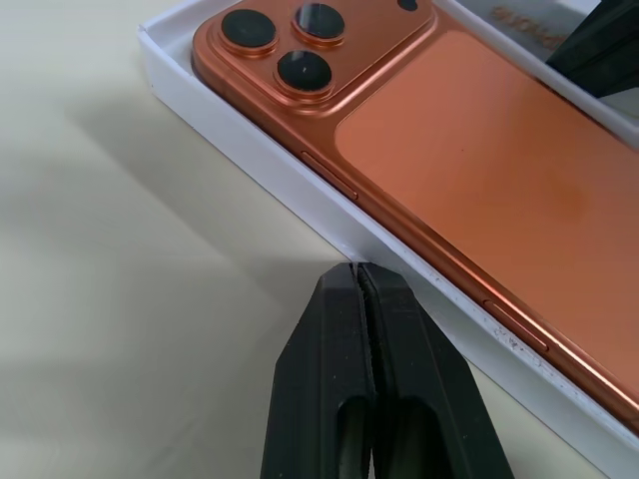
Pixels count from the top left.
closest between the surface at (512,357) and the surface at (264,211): the surface at (512,357)
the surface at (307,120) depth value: 3.5 inches
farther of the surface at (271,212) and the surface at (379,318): the surface at (271,212)
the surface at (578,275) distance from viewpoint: 3.4 inches
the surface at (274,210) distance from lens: 4.1 inches
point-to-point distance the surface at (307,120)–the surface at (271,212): 1.0 inches
